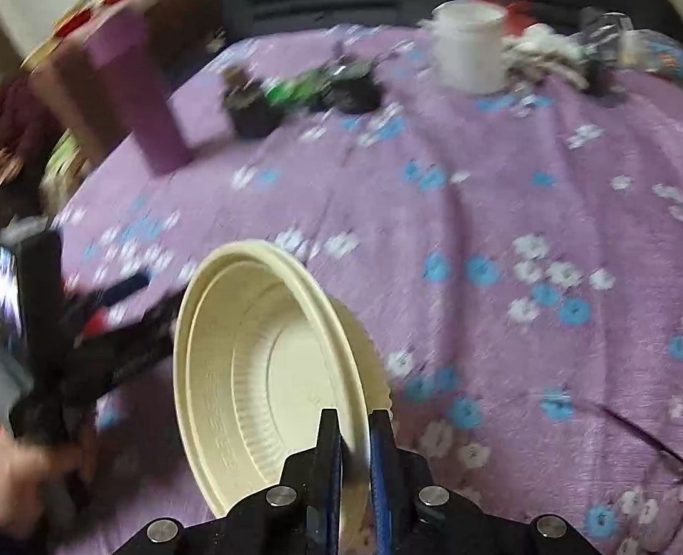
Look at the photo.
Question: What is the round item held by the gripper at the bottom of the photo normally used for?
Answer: It is normally used for holding food.

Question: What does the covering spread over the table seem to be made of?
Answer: It seems to be made of fabric.

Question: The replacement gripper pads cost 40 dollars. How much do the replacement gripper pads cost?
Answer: They cost 40 dollars.

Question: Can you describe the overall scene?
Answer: A black gripper holds a cream bowl tilted on its side above a table with a purple flowered cloth. Another black device is on the left with a hand near it. Towards the back of the table are a purple cylinder, some dark items, a white container and other clutter.

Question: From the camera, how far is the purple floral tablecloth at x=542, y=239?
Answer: About 0.288 m.

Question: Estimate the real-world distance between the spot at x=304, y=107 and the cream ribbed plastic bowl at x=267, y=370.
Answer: About 0.372 m.

